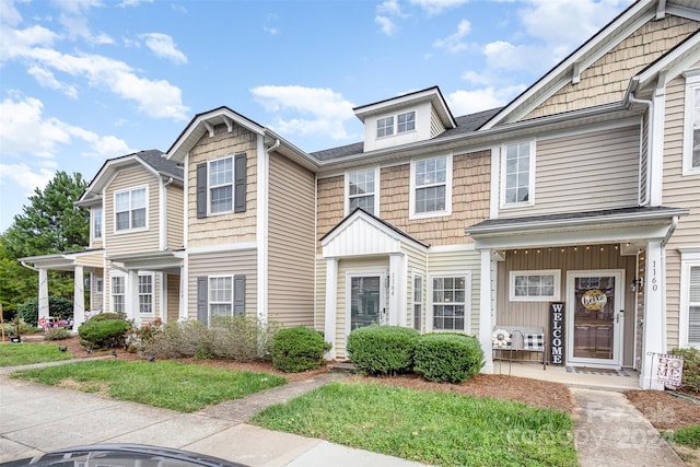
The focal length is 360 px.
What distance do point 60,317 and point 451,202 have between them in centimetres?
2038

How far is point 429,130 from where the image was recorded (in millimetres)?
9195

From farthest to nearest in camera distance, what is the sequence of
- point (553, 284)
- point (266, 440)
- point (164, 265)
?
point (164, 265), point (553, 284), point (266, 440)

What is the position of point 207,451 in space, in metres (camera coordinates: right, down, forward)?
(-1.46, 2.23, 3.63)

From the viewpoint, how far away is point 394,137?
9.56 meters

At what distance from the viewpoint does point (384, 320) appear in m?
7.89

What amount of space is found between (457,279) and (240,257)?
5.31 m

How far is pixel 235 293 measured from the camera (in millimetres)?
8820

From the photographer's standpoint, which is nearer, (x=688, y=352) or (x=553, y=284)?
(x=688, y=352)

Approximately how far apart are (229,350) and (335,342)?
2.44 meters

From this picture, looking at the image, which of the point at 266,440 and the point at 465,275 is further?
the point at 465,275

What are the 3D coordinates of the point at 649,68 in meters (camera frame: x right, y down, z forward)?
(5.09, -2.81, 6.04)

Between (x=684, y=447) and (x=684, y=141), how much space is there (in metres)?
4.99

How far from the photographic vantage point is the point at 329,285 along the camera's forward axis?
842 centimetres

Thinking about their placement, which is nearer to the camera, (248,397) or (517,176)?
(248,397)

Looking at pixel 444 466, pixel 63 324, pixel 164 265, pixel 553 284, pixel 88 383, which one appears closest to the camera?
pixel 444 466

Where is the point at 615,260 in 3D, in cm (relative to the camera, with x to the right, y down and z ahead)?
(550, 57, 736)

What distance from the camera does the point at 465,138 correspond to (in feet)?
26.7

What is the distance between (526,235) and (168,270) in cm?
1057

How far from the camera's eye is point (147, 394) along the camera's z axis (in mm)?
5609

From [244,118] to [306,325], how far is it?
5521 mm

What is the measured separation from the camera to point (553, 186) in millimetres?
7551

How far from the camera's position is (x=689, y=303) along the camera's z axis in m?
5.93
